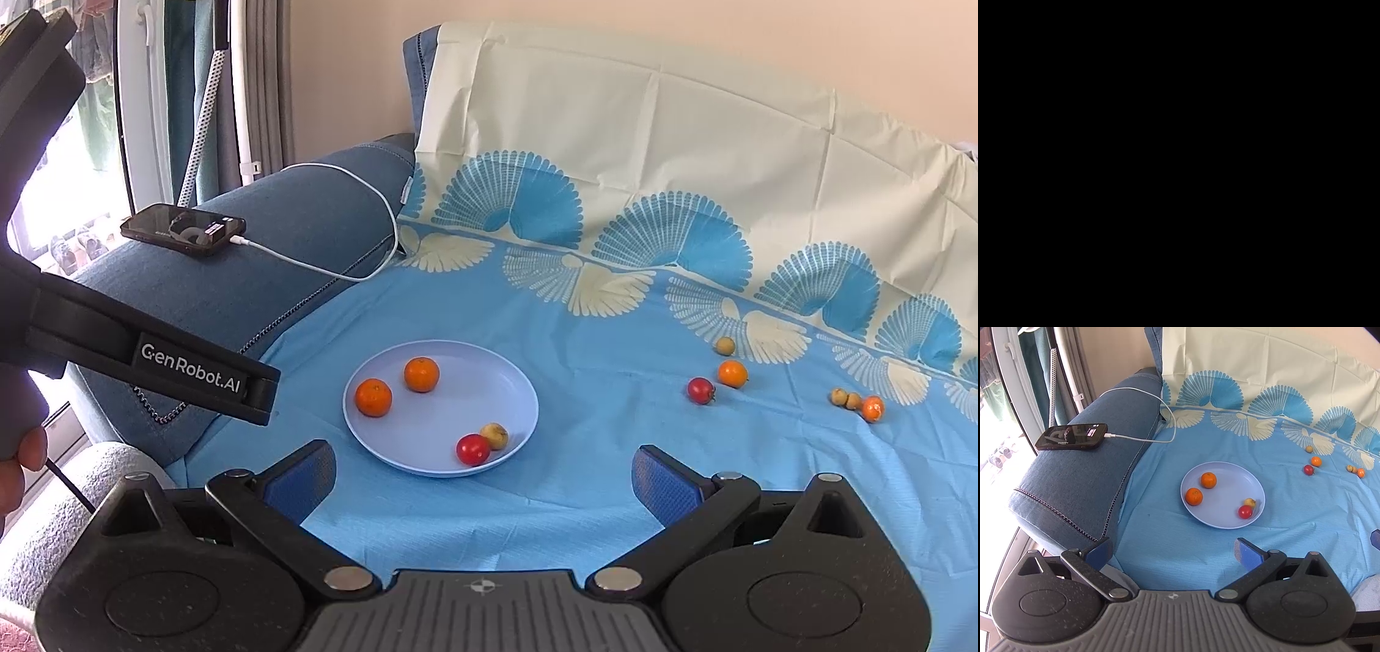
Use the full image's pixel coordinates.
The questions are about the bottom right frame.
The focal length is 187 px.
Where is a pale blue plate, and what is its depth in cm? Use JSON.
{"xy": [1227, 482], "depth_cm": 44.2}
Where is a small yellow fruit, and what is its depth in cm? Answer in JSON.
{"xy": [1250, 502], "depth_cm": 38.2}
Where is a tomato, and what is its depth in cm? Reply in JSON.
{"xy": [1309, 469], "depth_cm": 44.4}
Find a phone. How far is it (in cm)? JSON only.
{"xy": [1072, 436], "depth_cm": 32.1}
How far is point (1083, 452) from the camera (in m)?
0.315
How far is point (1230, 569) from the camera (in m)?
0.305
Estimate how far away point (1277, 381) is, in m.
0.517
